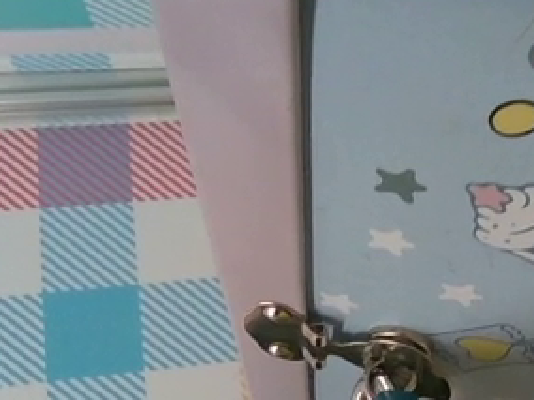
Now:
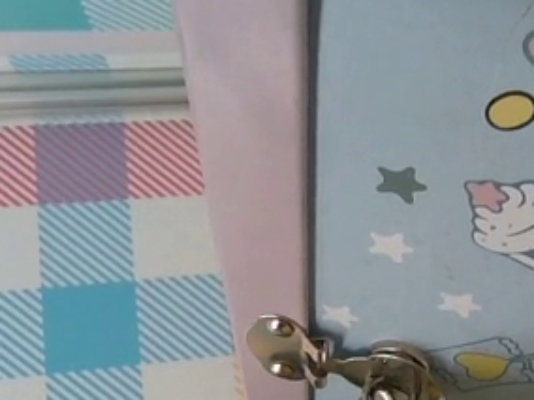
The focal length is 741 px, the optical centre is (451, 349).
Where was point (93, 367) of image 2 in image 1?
[95, 374]
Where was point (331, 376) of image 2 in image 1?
moved
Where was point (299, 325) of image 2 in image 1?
moved
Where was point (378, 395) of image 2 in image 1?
moved
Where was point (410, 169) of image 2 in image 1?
moved
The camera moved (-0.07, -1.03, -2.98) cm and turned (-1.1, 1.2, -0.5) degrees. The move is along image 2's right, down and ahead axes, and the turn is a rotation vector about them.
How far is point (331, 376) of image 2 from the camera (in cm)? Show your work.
In image 1: it moved, so can't triangulate
Depth by eye ≈ 14.1 cm
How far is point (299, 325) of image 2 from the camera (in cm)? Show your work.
In image 1: it moved, so can't triangulate
Depth by eye ≈ 13.1 cm
